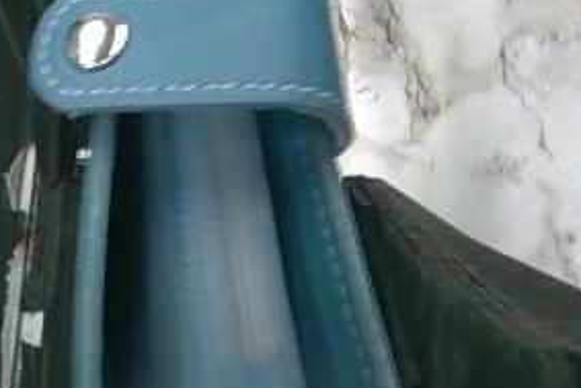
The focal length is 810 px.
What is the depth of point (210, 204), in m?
0.12
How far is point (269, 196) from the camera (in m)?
0.12
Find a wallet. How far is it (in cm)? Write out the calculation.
Position in the image: (226, 315)
Edges: (82, 170), (349, 139)
Size in the image = √((349 − 82)² + (170 − 139)²) = 269 px
Actual size ≈ 3.9 cm
Depth = focal length × actual size / size in the image = 810 × 3.9 / 269 = 11.7 cm
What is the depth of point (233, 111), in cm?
12.3
